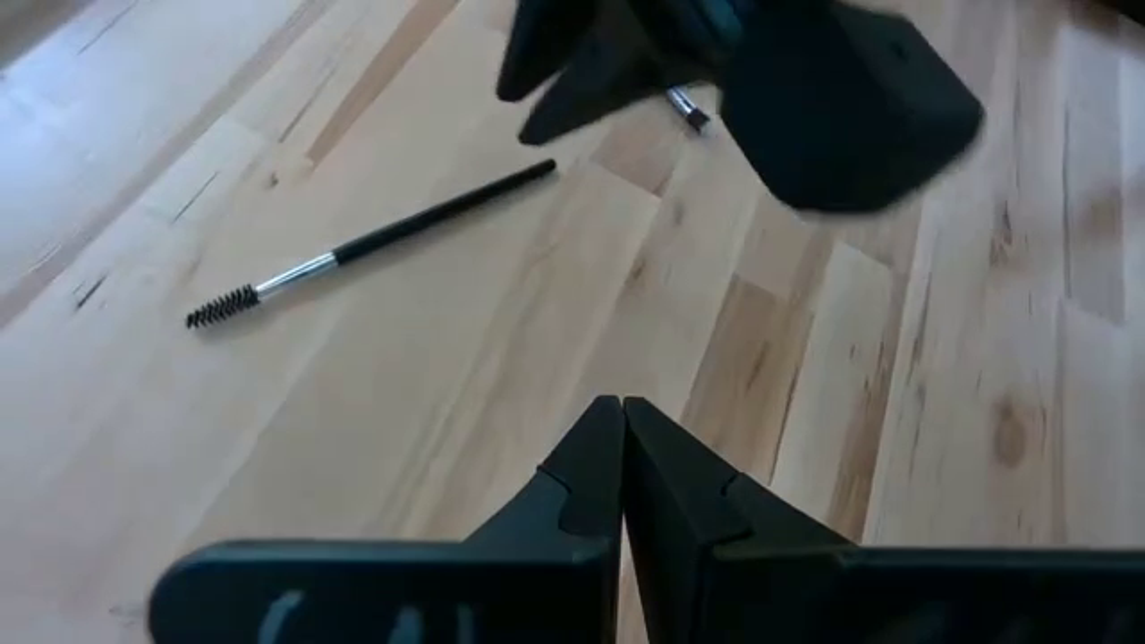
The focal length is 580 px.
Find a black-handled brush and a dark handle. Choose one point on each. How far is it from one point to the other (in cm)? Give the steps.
Black-handled brush: at (244, 297), depth ~ 20.6 cm
Dark handle: at (355, 249), depth ~ 22.2 cm
Offset in the image plane ~ 3.9 cm
Depth offset = 22.2 - 20.6 = 1.6 cm
Total distance = sqrt(offset in the image plane**2 + depth offset**2) = sqrt(3.9**2 + 1.6**2) = 4.2 cm
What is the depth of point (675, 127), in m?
0.291
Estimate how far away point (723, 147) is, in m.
0.294
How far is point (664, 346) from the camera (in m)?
0.244
